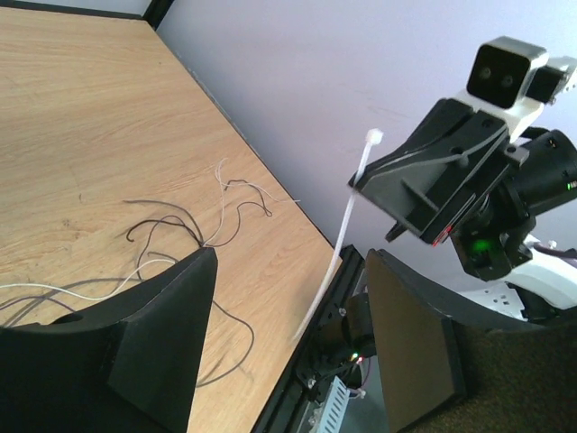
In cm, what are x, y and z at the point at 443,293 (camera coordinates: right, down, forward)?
(4.1, 2.0, 9.3)

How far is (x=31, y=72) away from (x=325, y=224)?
0.643m

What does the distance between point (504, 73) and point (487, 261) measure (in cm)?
18.1

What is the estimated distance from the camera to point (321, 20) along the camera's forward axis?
27.83 inches

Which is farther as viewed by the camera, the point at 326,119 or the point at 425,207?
the point at 326,119

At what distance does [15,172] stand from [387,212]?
0.436 metres

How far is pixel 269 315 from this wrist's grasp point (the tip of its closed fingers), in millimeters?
455

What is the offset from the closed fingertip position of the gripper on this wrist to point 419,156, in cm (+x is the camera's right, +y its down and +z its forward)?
(9.4, -5.9, 8.6)

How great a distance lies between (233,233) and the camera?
62.2 centimetres

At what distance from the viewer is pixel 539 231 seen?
0.693 meters

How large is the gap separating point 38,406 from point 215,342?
464 millimetres

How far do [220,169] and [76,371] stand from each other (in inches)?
25.79

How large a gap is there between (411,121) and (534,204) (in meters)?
0.446

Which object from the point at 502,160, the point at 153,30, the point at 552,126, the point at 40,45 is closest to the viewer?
the point at 502,160

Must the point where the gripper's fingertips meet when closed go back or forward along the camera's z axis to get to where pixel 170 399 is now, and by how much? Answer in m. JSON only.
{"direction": "back", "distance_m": 0.055}

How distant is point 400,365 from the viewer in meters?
0.100

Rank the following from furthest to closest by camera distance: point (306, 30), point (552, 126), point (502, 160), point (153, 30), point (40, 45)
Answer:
1. point (153, 30)
2. point (306, 30)
3. point (552, 126)
4. point (40, 45)
5. point (502, 160)

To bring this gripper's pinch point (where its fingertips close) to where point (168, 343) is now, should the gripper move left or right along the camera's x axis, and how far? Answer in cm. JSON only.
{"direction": "left", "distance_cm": 2.6}

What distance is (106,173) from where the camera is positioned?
19.95 inches

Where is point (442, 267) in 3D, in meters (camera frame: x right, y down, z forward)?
(0.358, 0.117, 0.821)

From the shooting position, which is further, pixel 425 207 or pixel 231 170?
pixel 231 170

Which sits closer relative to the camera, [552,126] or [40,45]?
[40,45]

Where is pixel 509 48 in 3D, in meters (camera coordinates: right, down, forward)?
(0.160, -0.122, 0.253)

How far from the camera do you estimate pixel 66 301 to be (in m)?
0.385

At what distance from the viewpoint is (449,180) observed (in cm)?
25.5

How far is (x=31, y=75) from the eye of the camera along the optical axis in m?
0.504

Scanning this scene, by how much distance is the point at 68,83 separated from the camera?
0.544 metres
